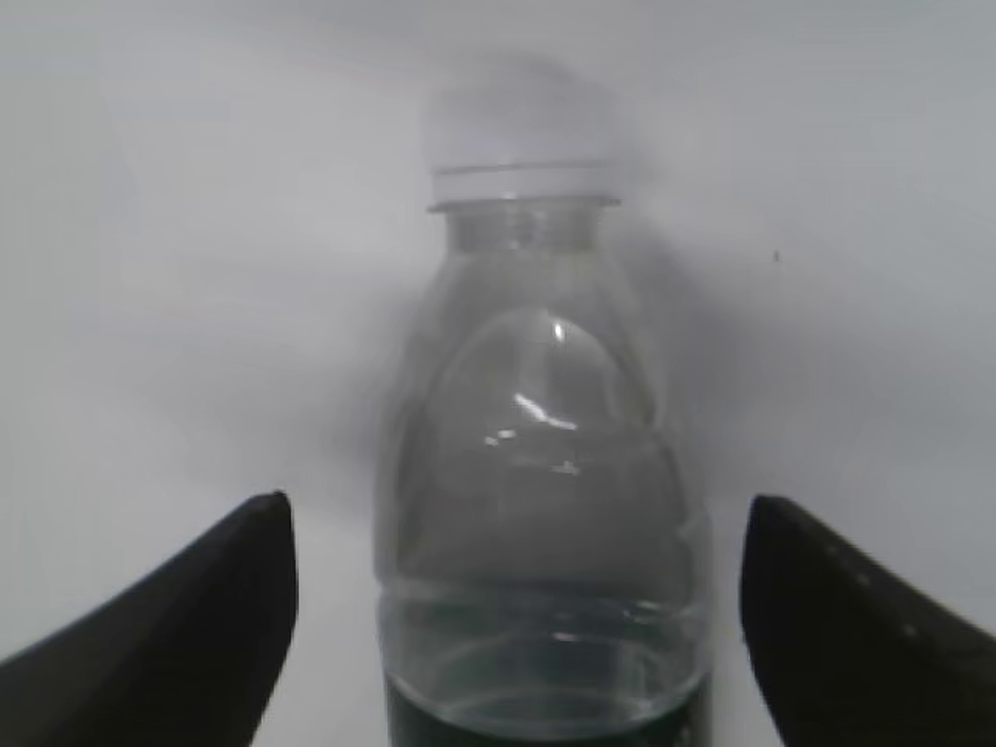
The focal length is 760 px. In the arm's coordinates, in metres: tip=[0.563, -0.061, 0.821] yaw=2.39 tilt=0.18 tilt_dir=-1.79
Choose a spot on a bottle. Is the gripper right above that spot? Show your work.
Bottle: at (539, 515)
Going straight down, the gripper lands at: (525, 469)
Offset right in the picture ≈ 0.002 m
Offset up in the picture ≈ -0.010 m
Picture right, in the arm's axes = (cos(yaw), sin(yaw)) = (cos(2.39), sin(2.39)) = (-0.731, 0.683)
Picture up, in the arm's axes = (-sin(yaw), cos(yaw)) = (-0.683, -0.731)
Move = offset right × picture right + offset up × picture up = 0.002 × (-0.731, 0.683) + (-0.010) × (-0.683, -0.731) = (0.005, 0.009) m
New position = tip + move = (0.563, -0.061) + (0.005, 0.009) = (0.568, -0.052) m
Distance to move = √(0.005² + 0.009²) = 0.010 m
Lined up (within 0.02 m)? 0.010 < 0.02, so yes
